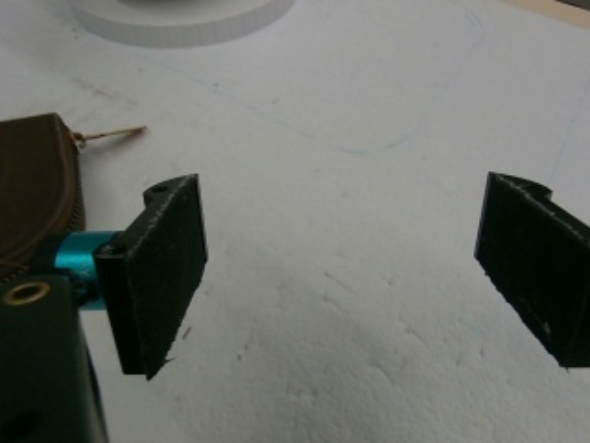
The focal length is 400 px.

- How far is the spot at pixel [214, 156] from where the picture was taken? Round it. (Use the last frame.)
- 20 cm
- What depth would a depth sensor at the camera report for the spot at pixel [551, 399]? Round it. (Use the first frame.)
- 13 cm
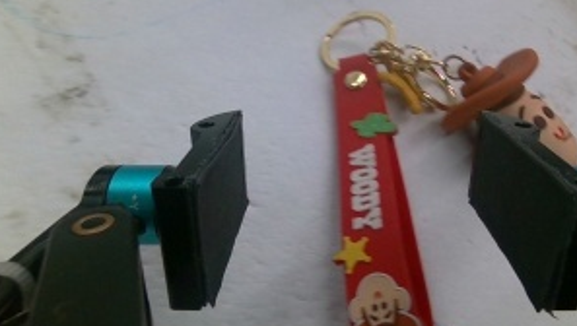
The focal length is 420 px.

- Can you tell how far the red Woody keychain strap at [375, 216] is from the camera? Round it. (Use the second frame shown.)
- 11 cm
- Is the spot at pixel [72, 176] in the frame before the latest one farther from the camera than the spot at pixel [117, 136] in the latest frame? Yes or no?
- yes
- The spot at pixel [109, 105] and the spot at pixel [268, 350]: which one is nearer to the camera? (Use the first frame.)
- the spot at pixel [268, 350]
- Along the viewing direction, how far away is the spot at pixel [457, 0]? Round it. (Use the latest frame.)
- 20 cm
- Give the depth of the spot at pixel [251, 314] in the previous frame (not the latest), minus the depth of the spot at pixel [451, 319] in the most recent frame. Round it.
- 3 cm
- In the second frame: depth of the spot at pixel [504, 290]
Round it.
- 13 cm
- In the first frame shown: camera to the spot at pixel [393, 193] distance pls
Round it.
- 19 cm
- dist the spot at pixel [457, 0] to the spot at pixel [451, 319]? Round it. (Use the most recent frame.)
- 16 cm
